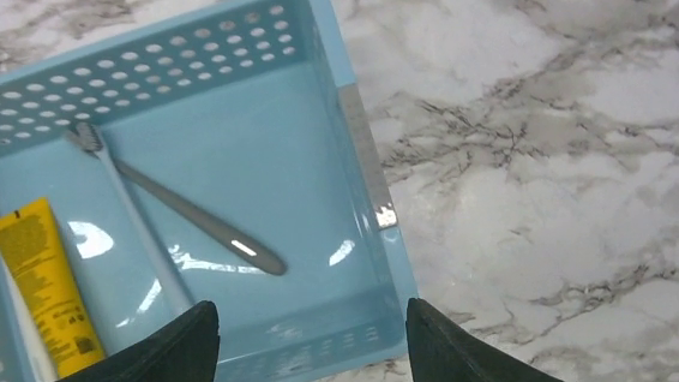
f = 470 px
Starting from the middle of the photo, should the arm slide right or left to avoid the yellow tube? right
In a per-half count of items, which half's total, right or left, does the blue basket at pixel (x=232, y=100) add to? left
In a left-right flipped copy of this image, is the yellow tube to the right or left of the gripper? right
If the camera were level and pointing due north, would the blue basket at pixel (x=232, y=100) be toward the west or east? west
